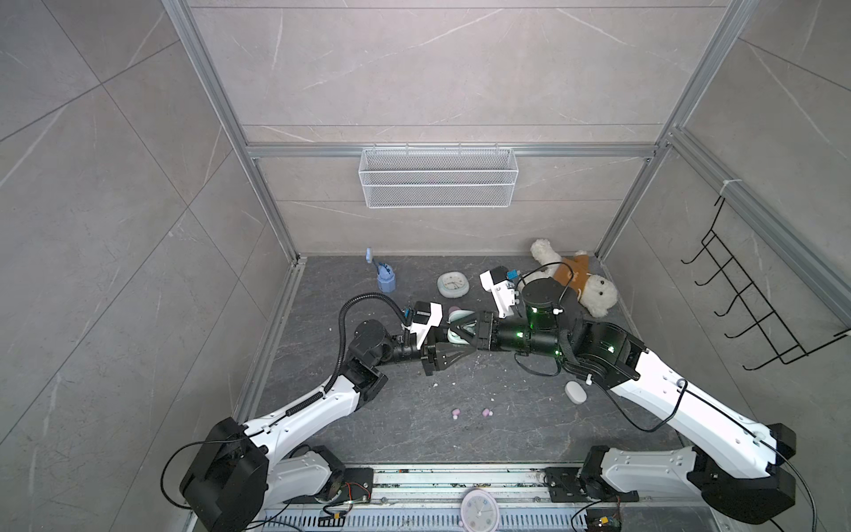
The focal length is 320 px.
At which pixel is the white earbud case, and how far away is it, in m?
(573, 393), 0.864 m
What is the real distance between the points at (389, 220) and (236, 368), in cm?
66.2
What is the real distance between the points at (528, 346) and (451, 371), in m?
0.47
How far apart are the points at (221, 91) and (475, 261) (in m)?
0.89
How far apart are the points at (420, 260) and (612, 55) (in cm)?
79.7
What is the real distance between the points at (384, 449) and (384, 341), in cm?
39.6
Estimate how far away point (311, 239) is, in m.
1.22
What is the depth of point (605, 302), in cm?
103.4
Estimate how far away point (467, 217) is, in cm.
114.5
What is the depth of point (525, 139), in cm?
92.7
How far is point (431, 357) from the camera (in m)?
0.59
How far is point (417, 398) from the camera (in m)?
0.88
